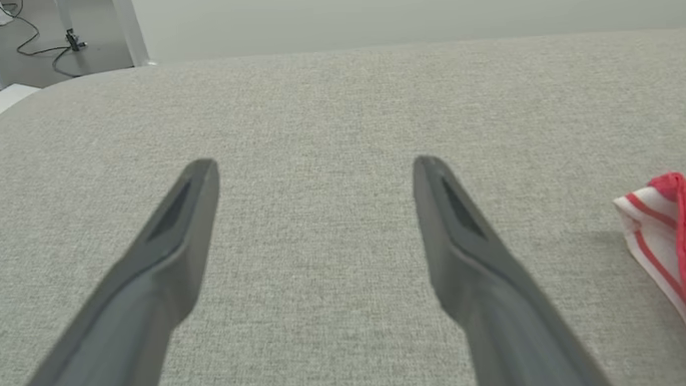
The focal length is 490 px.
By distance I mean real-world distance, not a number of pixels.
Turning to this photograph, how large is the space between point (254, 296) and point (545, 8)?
0.526 metres

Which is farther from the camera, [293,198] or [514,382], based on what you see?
[293,198]

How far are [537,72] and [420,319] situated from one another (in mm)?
221

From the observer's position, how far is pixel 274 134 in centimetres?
31.0

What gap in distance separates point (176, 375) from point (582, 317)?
0.161m

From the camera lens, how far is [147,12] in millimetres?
562

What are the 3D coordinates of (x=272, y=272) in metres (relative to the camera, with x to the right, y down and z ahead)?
(-0.033, 0.036, 0.229)

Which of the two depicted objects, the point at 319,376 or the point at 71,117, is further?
the point at 71,117

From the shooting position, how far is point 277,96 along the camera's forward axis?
34.9cm

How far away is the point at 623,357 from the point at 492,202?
87mm

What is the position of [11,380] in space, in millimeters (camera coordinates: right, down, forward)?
(-139, 79, 198)

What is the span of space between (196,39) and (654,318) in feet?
1.786

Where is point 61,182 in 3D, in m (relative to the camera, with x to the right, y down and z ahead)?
(-0.178, -0.006, 0.294)

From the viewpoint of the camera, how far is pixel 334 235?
24.3 cm

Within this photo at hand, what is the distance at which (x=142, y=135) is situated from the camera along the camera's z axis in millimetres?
326

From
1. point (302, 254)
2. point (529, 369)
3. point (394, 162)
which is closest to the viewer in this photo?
point (529, 369)

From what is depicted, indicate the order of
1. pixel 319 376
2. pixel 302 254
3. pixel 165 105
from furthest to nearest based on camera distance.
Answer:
pixel 165 105
pixel 302 254
pixel 319 376

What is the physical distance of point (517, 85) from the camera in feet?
1.100

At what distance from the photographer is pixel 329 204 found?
259 millimetres

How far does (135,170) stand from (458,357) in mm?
213

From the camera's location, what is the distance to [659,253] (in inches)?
8.70

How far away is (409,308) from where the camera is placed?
0.212 meters

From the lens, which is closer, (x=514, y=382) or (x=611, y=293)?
(x=514, y=382)
